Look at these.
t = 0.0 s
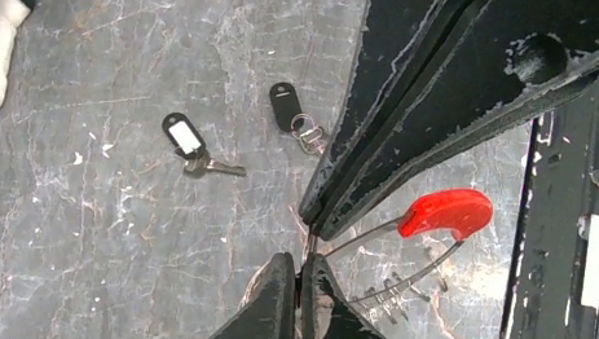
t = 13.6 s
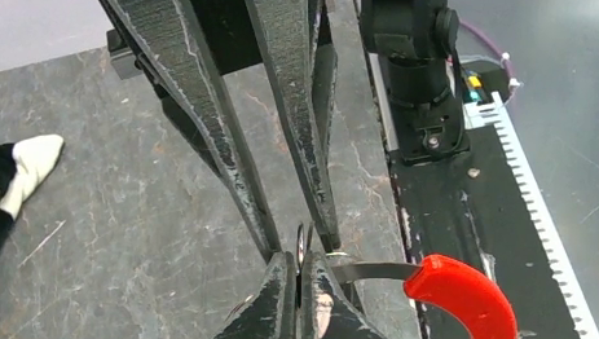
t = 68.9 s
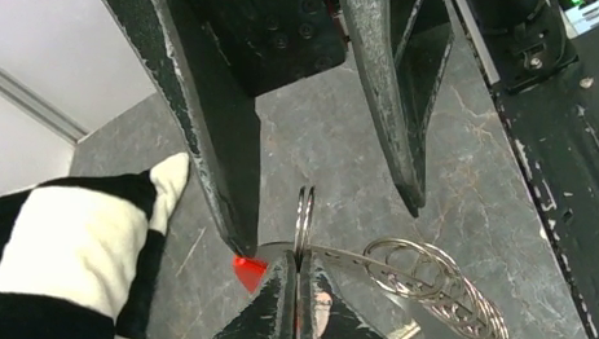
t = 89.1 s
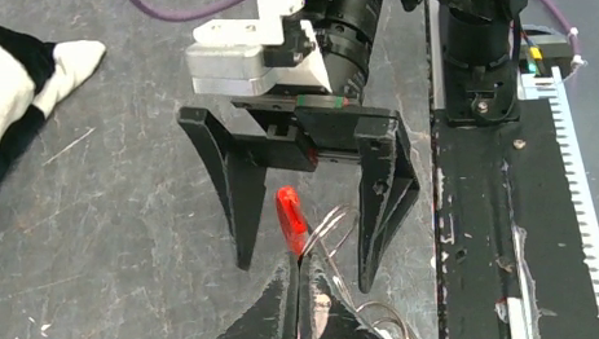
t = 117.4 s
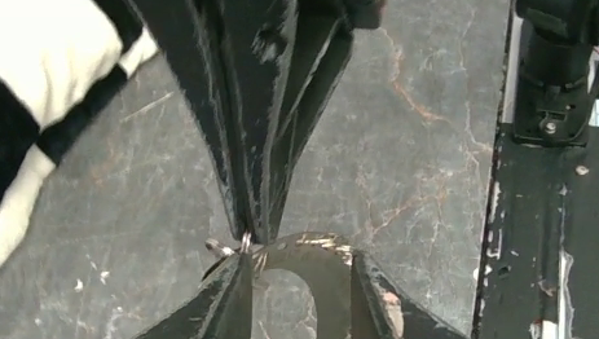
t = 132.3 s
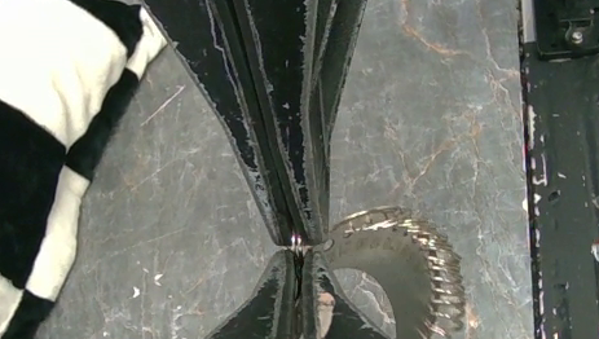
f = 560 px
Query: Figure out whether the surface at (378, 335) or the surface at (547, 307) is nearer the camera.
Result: The surface at (378, 335)
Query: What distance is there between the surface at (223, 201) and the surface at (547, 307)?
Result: About 12.0 inches
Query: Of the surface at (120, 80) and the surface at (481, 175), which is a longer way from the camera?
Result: The surface at (120, 80)
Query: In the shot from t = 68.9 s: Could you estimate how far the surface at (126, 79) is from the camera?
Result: About 39.6 inches
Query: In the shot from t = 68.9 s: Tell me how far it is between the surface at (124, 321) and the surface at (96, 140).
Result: About 18.5 inches
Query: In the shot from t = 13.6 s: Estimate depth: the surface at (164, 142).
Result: About 27.0 inches
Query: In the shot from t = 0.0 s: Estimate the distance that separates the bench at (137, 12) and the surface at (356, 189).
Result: About 17.3 inches
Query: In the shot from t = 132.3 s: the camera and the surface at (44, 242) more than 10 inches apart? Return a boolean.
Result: True
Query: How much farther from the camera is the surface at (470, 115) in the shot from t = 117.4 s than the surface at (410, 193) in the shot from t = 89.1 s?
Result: 8.4 inches
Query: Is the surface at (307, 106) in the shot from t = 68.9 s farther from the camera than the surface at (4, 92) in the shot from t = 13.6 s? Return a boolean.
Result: False
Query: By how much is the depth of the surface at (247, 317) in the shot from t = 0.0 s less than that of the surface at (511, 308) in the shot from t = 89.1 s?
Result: 12.7 inches
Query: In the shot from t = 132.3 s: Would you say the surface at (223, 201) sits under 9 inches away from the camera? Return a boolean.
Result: False
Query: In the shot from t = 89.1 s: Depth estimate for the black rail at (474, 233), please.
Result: About 18.5 inches
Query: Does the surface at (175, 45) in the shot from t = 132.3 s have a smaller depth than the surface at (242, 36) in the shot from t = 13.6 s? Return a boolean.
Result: True
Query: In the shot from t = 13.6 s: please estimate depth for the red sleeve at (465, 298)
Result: About 6.8 inches
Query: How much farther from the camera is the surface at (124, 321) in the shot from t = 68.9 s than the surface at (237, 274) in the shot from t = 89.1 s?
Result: 5.9 inches
